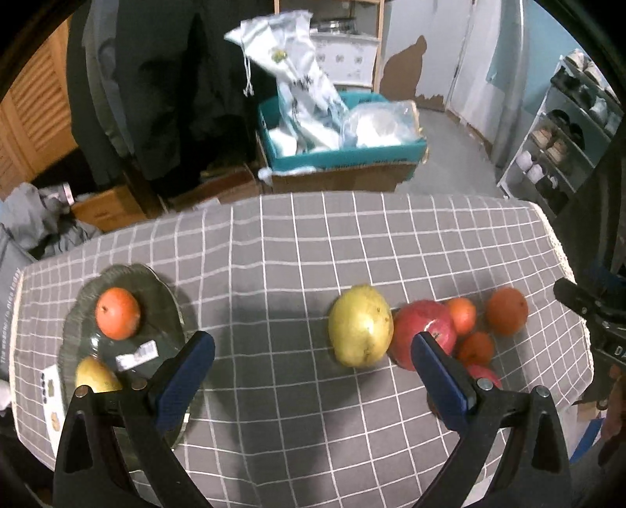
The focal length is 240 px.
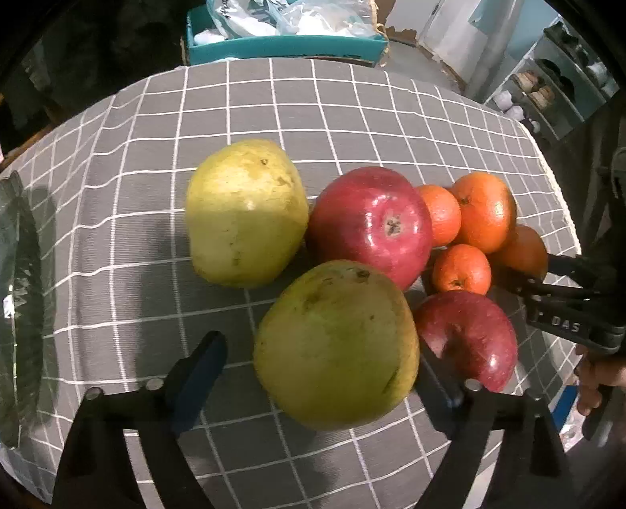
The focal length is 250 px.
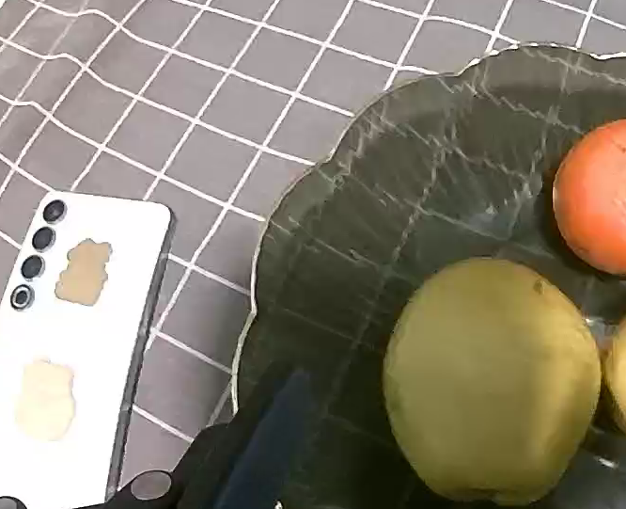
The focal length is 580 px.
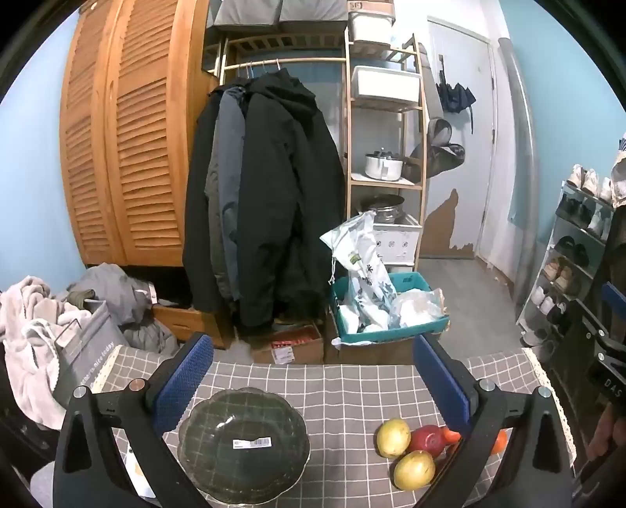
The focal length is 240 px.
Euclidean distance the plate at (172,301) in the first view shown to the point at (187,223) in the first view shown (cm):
12.5
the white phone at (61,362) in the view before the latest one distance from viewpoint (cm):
22.2
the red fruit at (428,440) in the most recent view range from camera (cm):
29.1
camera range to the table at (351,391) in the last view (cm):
44.1
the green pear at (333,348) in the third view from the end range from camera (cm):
6.7
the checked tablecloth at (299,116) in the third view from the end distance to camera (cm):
18.6
